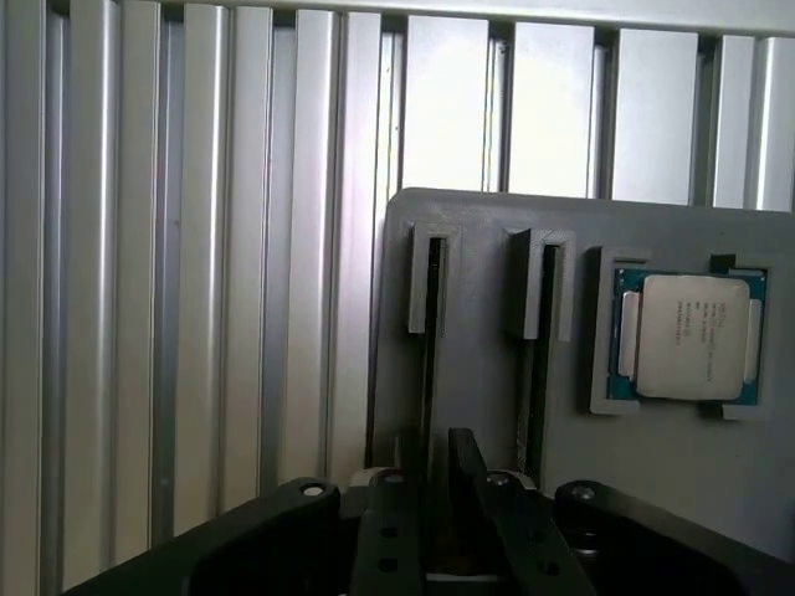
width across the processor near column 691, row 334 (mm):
52
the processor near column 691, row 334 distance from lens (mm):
164
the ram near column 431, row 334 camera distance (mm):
163
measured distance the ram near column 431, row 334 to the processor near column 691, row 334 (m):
0.09
